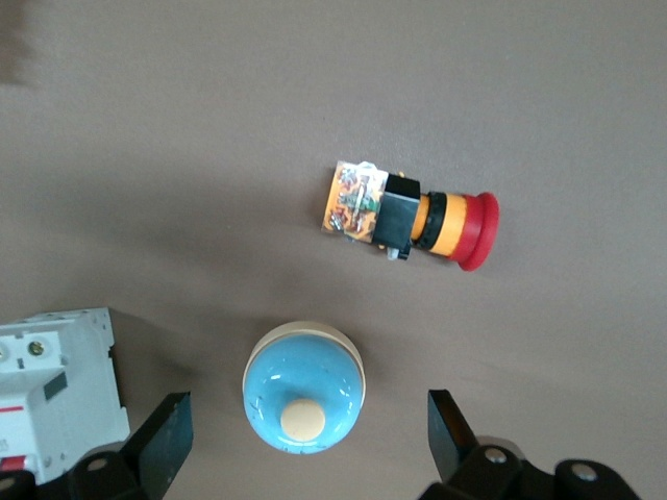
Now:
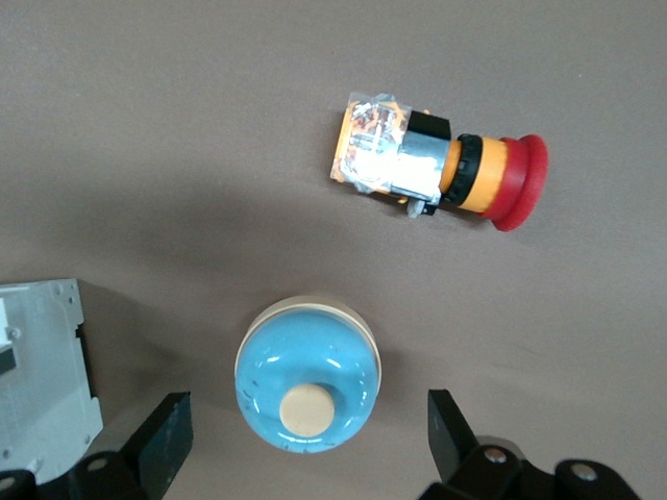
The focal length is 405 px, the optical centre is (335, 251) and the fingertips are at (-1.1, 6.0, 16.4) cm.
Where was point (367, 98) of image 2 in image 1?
[352, 166]
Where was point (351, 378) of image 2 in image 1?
[339, 392]
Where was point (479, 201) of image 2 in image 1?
[445, 247]
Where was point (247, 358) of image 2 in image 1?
[253, 376]
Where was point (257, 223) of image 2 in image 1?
[260, 260]
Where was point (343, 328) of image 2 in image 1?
[332, 351]
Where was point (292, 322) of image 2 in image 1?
[290, 346]
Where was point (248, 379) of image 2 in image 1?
[254, 394]
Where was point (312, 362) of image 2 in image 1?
[307, 380]
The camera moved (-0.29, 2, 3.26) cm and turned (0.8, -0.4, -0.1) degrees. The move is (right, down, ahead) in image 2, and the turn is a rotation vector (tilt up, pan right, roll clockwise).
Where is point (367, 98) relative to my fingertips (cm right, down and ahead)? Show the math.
Match in image 1: (352, 166)
Lens distortion: small
Corrected for the turn = (352, 166) rotated by (-0.8, 0.4, 0.1) degrees = (355, 172)
Parallax in y = 172 - 98 = 74 px
Pixels from centre = 172 - 251 = -79 px
Depth = (focal length * move down - pixels from centre * move ahead) / parallax = (405 * 2 - (-79) * 3.26) / 74 = (810 - (-257.54)) / 74 = 1067.54 / 74 = 14.4 cm
Right of the camera = (x - centre x) * depth / focal length = (367 - 335) * 14.4 / 405 = 1.1 cm
Down from the camera = (y - centre y) * depth / focal length = (98 - 251) * 14.4 / 405 = -5.4 cm
Offset = (right, down, depth) - fingertips = (1.1, -5.4, 14.4) - (-1.1, 6.0, 16.4) = (2.2, -11.4, -2.0) cm
Between the fingers? no
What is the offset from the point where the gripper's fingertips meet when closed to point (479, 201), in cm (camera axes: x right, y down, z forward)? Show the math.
Match in image 1: (445, 247)
Lens distortion: small
Corrected for the turn = (445, 247) rotated by (-0.8, 0.4, 0.1) degrees = (448, 253)
Parallax in y = 253 - 201 = 52 px
Pixels from centre = 253 - 251 = 2 px
Depth = (focal length * move down - pixels from centre * move ahead) / parallax = (405 * 2 - 2 * 3.26) / 52 = (810 - 6.52) / 52 = 803.48 / 52 = 15.5 cm
Right of the camera = (x - centre x) * depth / focal length = (479 - 335) * 15.5 / 405 = 5.5 cm
Down from the camera = (y - centre y) * depth / focal length = (201 - 251) * 15.5 / 405 = -1.9 cm
Offset = (right, down, depth) - fingertips = (5.5, -1.9, 15.5) - (-1.1, 6.0, 16.4) = (6.6, -7.9, -0.9) cm
Between the fingers? no
